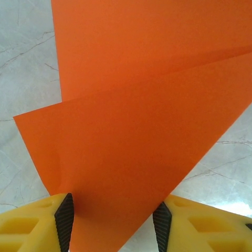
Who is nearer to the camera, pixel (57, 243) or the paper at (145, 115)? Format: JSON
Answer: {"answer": "pixel (57, 243)"}
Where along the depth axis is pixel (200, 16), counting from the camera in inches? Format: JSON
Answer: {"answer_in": 4.1}
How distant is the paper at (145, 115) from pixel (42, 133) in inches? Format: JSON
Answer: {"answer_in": 2.0}
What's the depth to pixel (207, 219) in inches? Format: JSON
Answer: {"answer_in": 2.9}
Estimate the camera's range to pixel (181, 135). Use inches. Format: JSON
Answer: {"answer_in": 3.5}
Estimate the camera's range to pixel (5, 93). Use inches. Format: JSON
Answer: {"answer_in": 4.3}
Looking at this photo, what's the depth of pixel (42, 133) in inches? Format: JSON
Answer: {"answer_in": 3.9}
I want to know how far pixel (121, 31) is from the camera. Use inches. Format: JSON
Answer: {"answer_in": 4.2}
